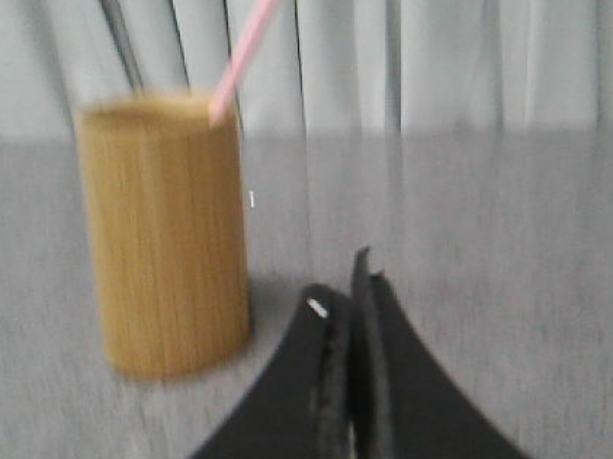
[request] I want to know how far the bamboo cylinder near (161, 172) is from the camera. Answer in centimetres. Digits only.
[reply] 34.3
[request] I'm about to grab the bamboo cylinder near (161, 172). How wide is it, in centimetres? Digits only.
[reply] 7.7
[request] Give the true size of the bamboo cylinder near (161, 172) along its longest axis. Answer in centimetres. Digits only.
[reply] 15.2
